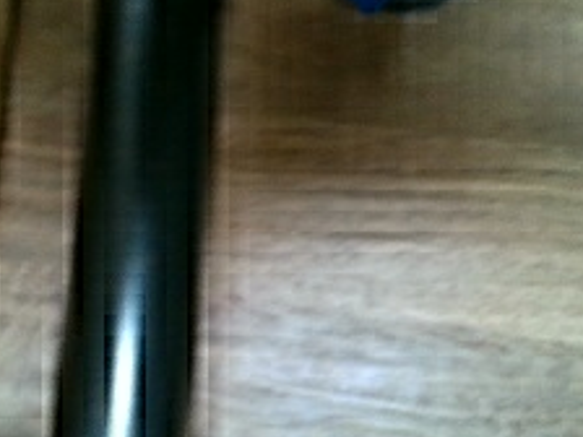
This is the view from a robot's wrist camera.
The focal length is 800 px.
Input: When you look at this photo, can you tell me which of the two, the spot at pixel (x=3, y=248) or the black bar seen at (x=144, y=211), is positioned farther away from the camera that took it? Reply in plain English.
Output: The spot at pixel (x=3, y=248), I'd say.
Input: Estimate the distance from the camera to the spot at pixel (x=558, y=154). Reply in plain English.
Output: Close to 192 millimetres.
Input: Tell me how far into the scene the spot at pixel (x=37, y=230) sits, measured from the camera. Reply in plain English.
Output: Estimated at 190 millimetres.
